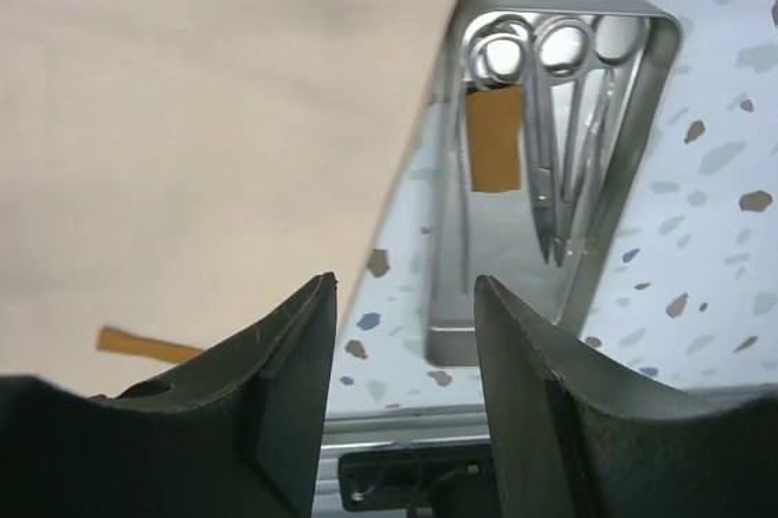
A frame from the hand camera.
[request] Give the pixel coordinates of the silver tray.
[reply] (635, 159)
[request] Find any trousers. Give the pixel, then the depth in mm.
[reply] Can't see any trousers
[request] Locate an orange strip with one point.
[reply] (495, 136)
